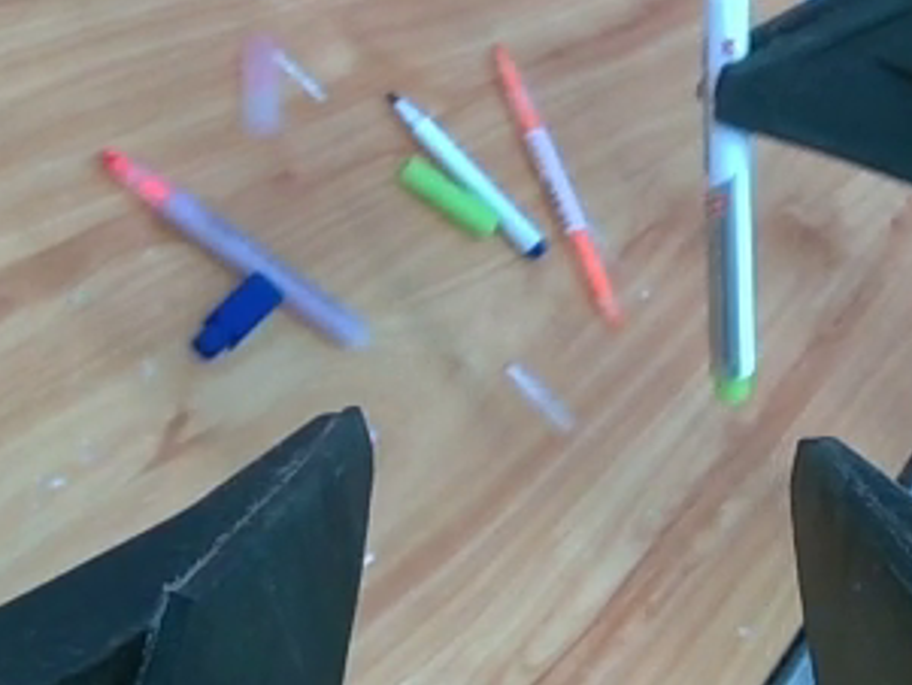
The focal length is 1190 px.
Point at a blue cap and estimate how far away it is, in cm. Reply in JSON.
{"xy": [234, 316], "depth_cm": 37.3}
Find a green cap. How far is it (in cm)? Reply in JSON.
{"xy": [446, 198], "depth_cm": 45.6}
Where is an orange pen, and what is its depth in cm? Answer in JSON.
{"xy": [552, 180], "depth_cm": 49.9}
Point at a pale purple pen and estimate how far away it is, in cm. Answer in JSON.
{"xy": [246, 259], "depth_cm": 38.9}
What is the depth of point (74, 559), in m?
0.323
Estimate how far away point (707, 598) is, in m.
0.459
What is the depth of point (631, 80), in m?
0.576
